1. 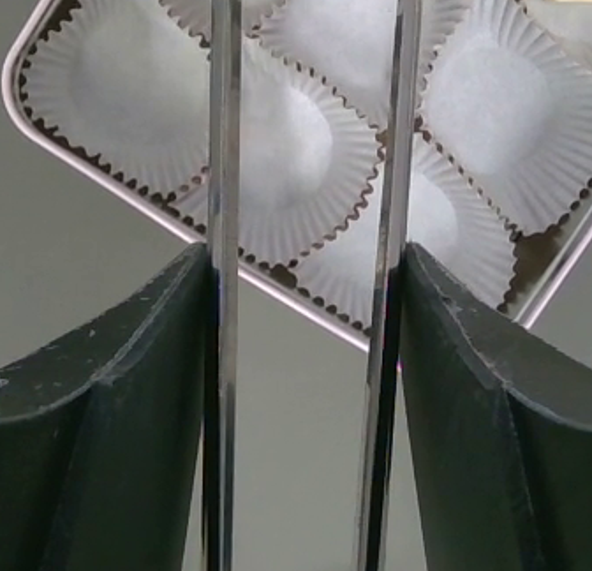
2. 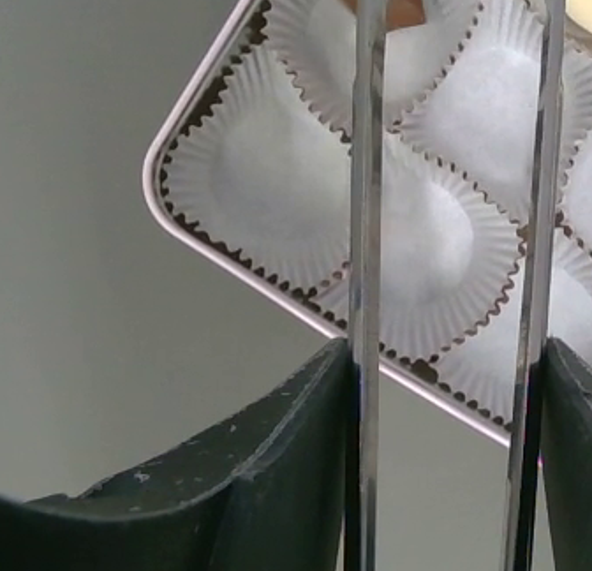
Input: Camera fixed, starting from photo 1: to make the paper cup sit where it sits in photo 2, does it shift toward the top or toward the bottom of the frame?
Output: toward the bottom
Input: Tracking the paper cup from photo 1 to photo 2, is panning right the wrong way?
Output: no
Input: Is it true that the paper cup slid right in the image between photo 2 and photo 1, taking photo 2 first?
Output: no
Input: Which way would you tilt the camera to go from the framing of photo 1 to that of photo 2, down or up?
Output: up
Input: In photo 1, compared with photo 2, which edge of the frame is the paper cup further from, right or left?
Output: right
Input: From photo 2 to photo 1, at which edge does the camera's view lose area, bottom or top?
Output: top
